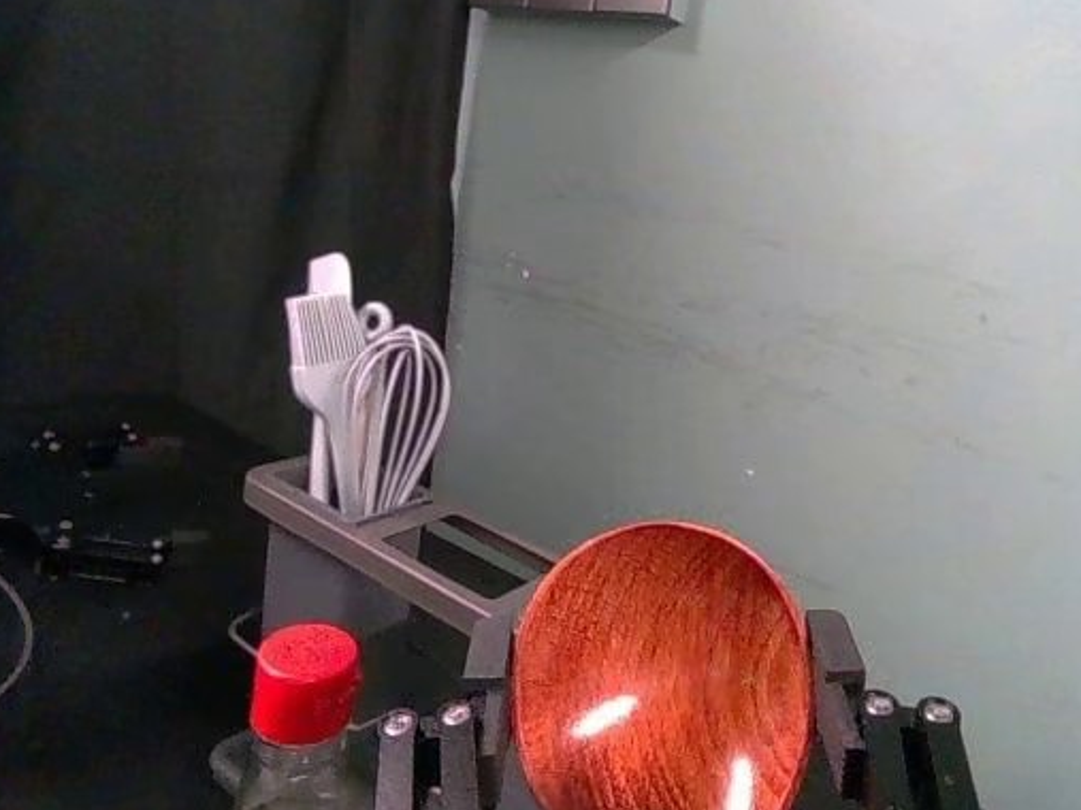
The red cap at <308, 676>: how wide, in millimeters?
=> Best guess: 29 millimeters.
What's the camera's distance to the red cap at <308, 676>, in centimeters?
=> That's 23.5 centimeters.
